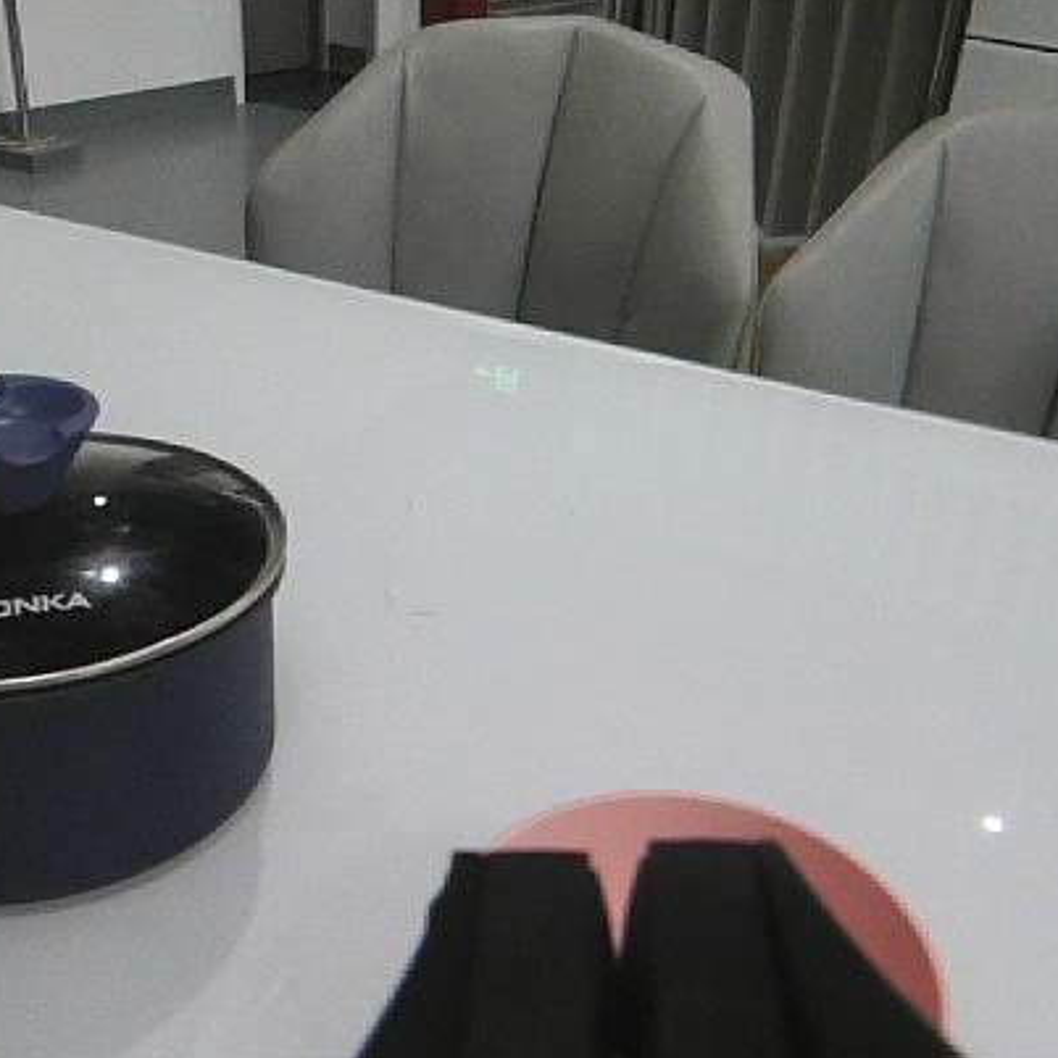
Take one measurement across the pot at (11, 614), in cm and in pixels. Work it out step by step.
Real size ~ 17.0 cm
Edge pixels: (18, 377), (18, 901)
Size in pixels = 901 - 377 = 524 px
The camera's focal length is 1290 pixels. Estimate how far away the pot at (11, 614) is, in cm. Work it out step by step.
Depth = focal length * real size / size in pixels = 1290 * 17.0 / 524 = 41.9 cm
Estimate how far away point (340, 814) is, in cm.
46.7
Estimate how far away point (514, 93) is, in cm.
119.6
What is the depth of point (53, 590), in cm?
40.5
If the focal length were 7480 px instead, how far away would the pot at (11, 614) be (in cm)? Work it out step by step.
Depth = focal length * real size / size in pixels = 7480 * 17.0 / 524 = 242.7 cm
